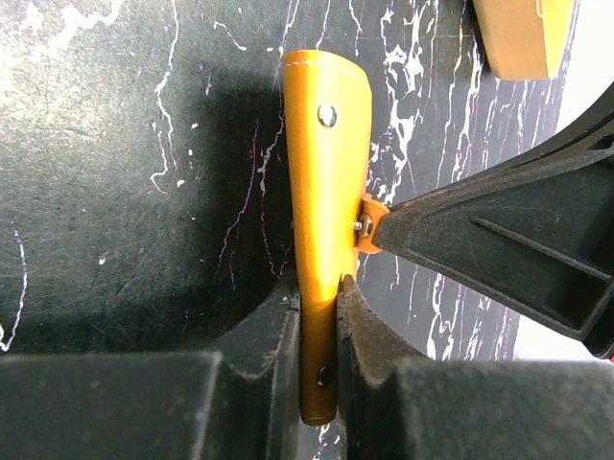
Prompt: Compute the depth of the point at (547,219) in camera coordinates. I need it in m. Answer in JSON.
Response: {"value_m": 0.141}

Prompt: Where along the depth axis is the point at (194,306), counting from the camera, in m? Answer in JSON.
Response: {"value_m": 0.129}

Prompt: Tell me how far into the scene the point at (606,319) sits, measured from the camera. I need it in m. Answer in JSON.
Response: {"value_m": 0.132}

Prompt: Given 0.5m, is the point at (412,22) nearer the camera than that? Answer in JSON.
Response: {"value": true}

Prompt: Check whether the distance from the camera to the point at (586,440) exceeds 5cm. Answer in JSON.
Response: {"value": false}

